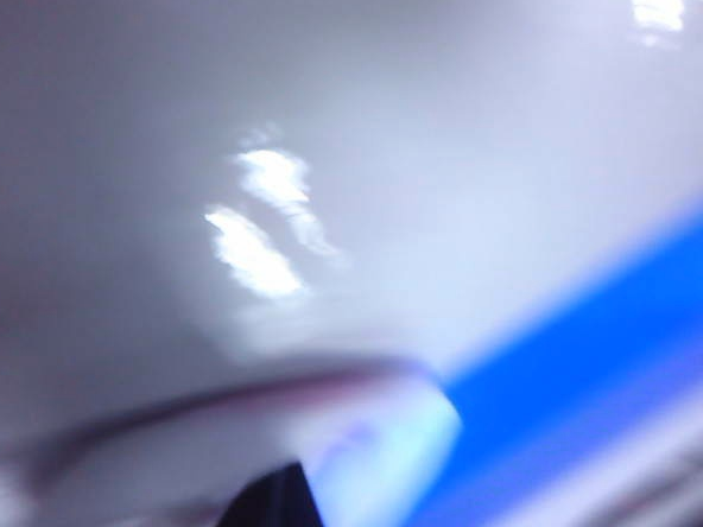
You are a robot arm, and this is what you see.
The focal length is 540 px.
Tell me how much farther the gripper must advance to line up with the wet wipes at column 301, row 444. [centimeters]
0.6 centimeters.
